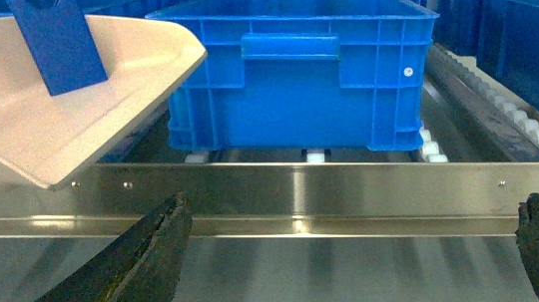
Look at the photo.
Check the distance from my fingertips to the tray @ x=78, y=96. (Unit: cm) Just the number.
31.5
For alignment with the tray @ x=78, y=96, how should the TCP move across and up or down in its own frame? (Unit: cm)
left: 21.1, down: 8.1
